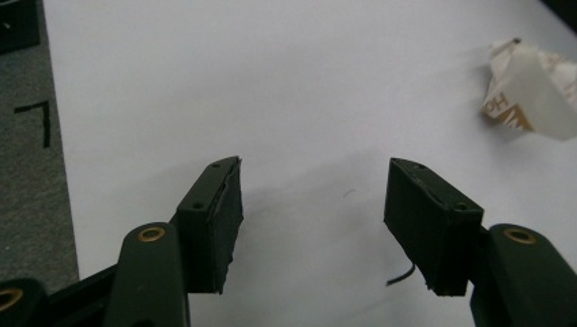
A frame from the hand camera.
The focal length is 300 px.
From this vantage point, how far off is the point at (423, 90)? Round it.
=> 14 cm.
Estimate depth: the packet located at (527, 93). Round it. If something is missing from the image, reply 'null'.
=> 11 cm.
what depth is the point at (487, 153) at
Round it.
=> 13 cm.
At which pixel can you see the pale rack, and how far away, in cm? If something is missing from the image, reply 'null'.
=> null
